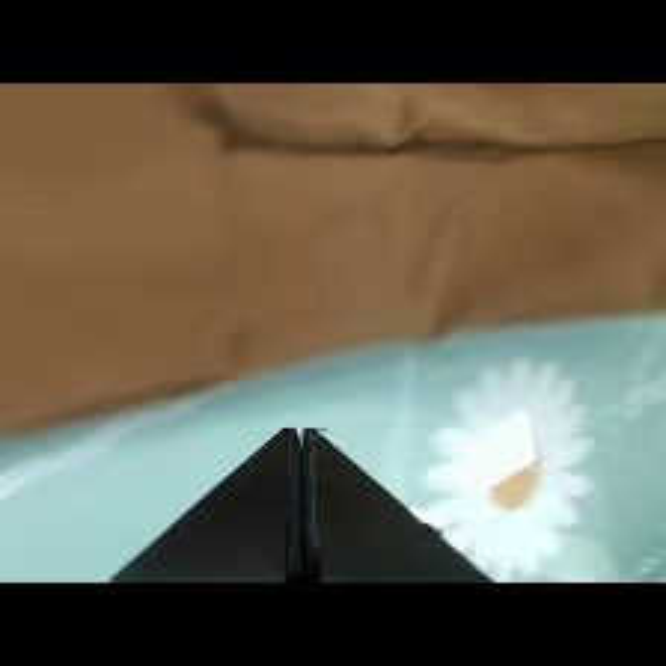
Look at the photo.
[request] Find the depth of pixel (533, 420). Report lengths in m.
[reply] Close to 0.381 metres.
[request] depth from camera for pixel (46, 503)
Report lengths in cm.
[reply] I'd estimate 25.0 centimetres.
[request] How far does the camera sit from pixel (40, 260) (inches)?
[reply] Looks like 9.6 inches.
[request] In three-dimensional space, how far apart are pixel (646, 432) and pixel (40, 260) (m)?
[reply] Straight line: 0.362 metres.
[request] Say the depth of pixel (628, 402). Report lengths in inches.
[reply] That's 16.7 inches.
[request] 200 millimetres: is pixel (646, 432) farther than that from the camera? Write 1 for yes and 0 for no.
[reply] 1
